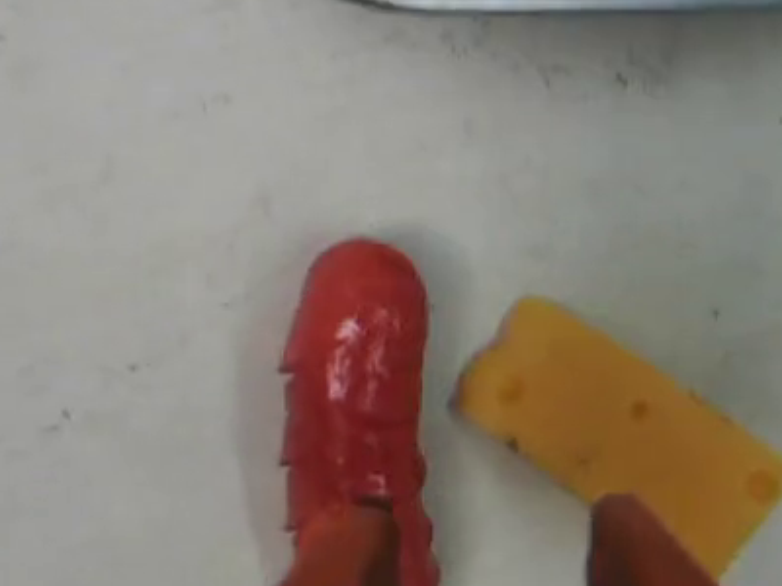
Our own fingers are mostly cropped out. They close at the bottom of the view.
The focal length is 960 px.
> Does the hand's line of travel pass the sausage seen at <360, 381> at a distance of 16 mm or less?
No.
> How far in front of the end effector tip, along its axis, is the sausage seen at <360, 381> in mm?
69 mm along the approach axis.
